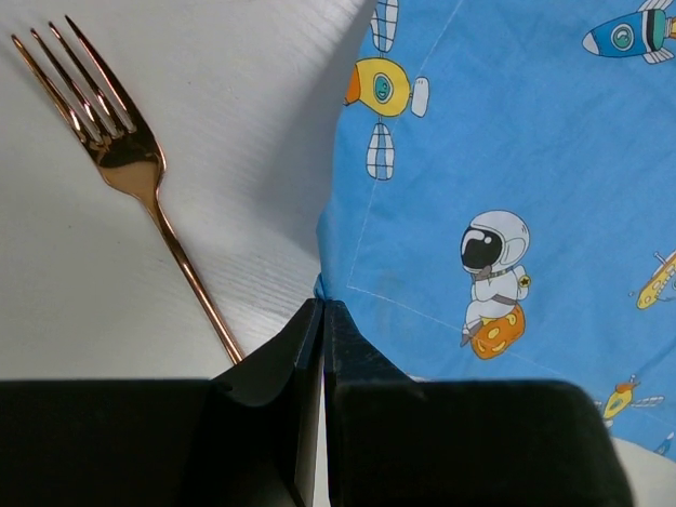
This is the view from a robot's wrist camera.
Tell me the distance from the camera to the surface at <68, 332>. In cm, please. Tell me briefly.
The depth of the surface at <68, 332> is 17.1 cm.
distance from camera to the surface at <653, 78>? In cm, please. Use a full sentence.
Seen from the camera, the surface at <653, 78> lies at a depth of 19.5 cm.
Tell me the distance from the camera to the surface at <409, 284>. In cm, please. Tell me briefly.
The surface at <409, 284> is at a depth of 20.5 cm.
how far away is the surface at <415, 112> from the camera in this shot
In cm, please. Use a full sentence.
Along the camera's viewing axis, the surface at <415, 112> is 17.4 cm out.
Less than 30 cm from the camera: is that where the surface at <291, 184> is? Return a boolean.
True
Am I right that the surface at <307, 373> is closer to the camera than the surface at <50, 365>, or not? Return a boolean.
True
Between the surface at <415, 112> and the surface at <50, 365>, what's the distance? In cm, please. Use a full sentence.
The Euclidean distance from the surface at <415, 112> to the surface at <50, 365> measures 18.5 cm.
